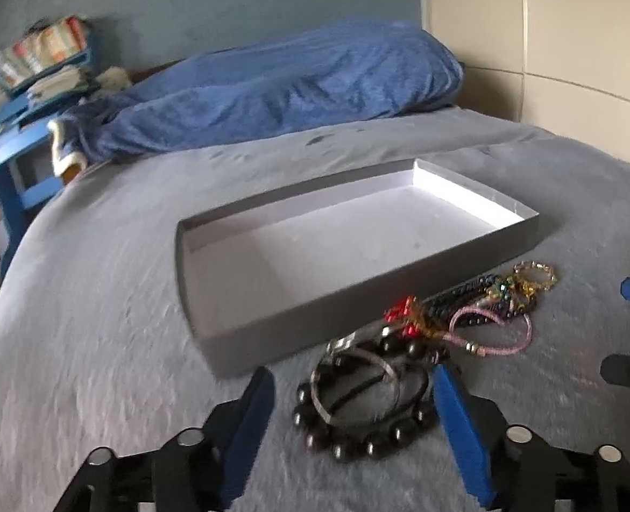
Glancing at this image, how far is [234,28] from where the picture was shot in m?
1.419

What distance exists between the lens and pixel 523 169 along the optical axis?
1.506ft

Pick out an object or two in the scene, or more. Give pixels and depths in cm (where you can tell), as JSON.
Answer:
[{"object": "shallow grey box", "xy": [527, 238], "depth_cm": 24.9}, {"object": "thin metal bangle", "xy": [321, 409]}, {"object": "black bead bracelet", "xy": [398, 434]}, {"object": "wardrobe", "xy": [570, 15]}]

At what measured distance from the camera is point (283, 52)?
106.1cm

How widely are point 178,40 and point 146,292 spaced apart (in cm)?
167.6

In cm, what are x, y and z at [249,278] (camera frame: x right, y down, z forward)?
(-5.6, 1.8, 27.6)

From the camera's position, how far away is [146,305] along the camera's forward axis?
26.5cm

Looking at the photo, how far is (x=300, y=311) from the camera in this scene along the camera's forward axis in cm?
18.2

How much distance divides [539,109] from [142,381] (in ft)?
5.642

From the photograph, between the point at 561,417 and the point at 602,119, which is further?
the point at 602,119

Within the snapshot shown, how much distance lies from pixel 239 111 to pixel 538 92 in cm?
131.2

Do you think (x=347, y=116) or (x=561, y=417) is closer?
(x=561, y=417)

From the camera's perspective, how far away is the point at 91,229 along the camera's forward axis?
458mm

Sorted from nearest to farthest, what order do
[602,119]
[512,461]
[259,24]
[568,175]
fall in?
[512,461]
[568,175]
[602,119]
[259,24]

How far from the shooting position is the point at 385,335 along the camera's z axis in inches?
7.37

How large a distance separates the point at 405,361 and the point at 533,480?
0.132 m

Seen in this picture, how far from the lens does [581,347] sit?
0.158m

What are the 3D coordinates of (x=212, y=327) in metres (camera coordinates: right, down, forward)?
(-0.075, 0.050, 0.228)
